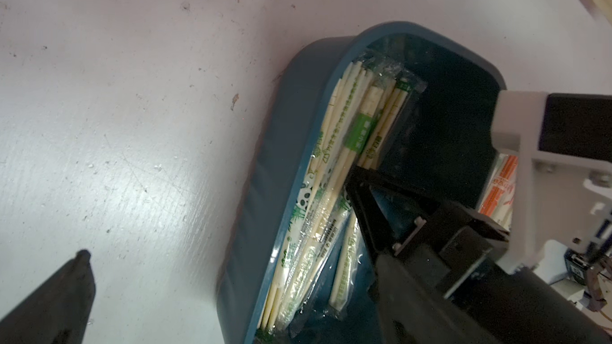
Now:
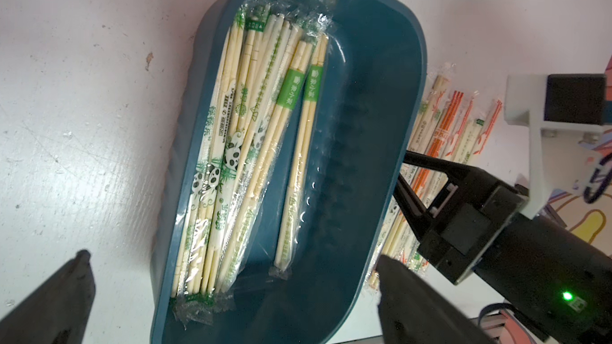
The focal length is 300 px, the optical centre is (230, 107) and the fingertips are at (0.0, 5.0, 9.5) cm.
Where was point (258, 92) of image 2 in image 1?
[331, 135]
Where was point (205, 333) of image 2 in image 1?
out of view
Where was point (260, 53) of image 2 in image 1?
[337, 98]
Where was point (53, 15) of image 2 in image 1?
[159, 59]
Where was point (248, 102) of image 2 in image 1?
[322, 144]
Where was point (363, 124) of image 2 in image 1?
[430, 171]
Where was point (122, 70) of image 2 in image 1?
[210, 110]
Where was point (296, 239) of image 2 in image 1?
[352, 280]
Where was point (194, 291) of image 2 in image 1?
[258, 327]
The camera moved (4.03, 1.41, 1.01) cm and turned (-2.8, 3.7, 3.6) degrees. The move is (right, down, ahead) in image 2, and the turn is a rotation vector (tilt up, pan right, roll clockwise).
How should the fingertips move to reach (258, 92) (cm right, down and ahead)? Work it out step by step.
Same point in image 1: (331, 135)
Lens distortion: small
Without the rotation = (331, 135) rotated by (2.8, -3.7, -3.6) degrees = (311, 114)
Disparity in x = 311 - 258 = 53 px
Pixels from centre = 311 - 230 = 81 px
Depth = (focal length * move right - pixels from centre * move ahead) / disparity = (300 * 4.03 - 81 * 1.01) / 53 = (1209 - 81.81) / 53 = 1127.19 / 53 = 21.3 cm
Right of the camera = (x - centre x) * depth / focal length = (258 - 230) * 21.3 / 300 = 2.0 cm
Down from the camera = (y - centre y) * depth / focal length = (92 - 107) * 21.3 / 300 = -1.1 cm
From the fingertips = (right, down, depth) - fingertips = (2.0, -1.1, 21.3) - (0.0, 5.0, 9.5) = (2.0, -6.1, 11.8) cm
If I closed now, would that point be between the fingertips? no
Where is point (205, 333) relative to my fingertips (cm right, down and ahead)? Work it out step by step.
Same point in image 1: out of view, so can't triangulate
Depth ≈ 21.8 cm
Right of the camera ≈ -1.8 cm
Down from the camera ≈ 15.4 cm
From the fingertips = (right, down, depth) - fingertips = (-1.8, 15.4, 21.8) - (0.0, 5.0, 9.5) = (-1.8, 10.4, 12.3) cm
If I closed now, would that point be between the fingertips? no
